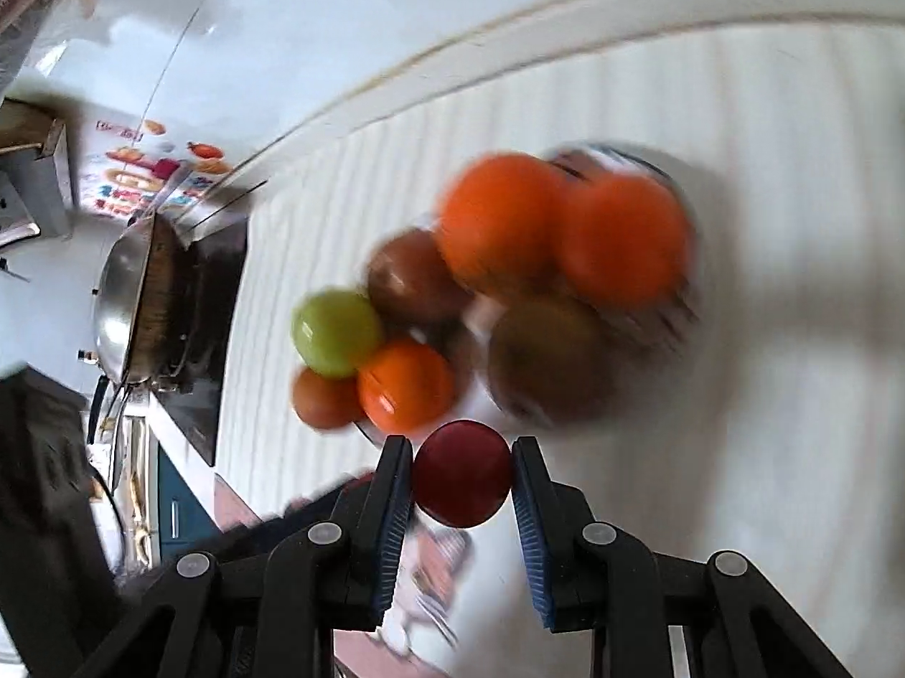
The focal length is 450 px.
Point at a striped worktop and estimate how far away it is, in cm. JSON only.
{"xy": [786, 495], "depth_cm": 16.9}
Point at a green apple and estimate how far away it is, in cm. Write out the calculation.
Position in the image: (338, 333)
Opposite edges: (313, 292), (359, 370)
Size in pixels = √((359 − 313)² + (370 − 292)²) = 91 px
Actual size ≈ 5.5 cm
Distance = focal length × actual size ÷ size in pixels = 450 × 5.5 ÷ 91 = 27.2 cm
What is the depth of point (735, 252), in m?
0.206
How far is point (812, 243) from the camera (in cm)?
17.7
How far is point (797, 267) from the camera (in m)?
0.182
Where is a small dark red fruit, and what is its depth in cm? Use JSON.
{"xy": [461, 473], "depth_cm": 11.2}
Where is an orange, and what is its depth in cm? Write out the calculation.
Position in the image: (406, 384)
Opposite edges: (368, 417), (445, 358)
Size in pixels = √((445 − 368)² + (417 − 358)²) = 97 px
Actual size ≈ 6.1 cm
Distance = focal length × actual size ÷ size in pixels = 450 × 6.1 ÷ 97 = 28.3 cm
